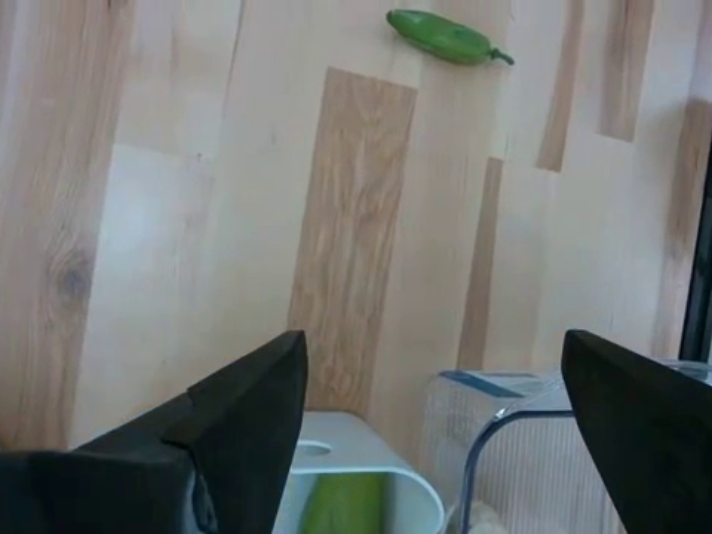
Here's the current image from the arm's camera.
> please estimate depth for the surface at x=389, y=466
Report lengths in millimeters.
Approximately 165 millimetres.
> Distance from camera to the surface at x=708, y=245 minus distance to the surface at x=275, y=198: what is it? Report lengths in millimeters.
The surface at x=708, y=245 is 41 millimetres farther back.
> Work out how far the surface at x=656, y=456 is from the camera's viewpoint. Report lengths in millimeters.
The camera is 71 millimetres from the surface at x=656, y=456.
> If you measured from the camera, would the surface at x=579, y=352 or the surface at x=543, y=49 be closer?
The surface at x=579, y=352 is closer to the camera.
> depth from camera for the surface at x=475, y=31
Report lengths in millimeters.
Roughly 237 millimetres from the viewpoint.
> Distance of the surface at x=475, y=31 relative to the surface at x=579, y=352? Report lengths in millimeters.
About 197 millimetres.
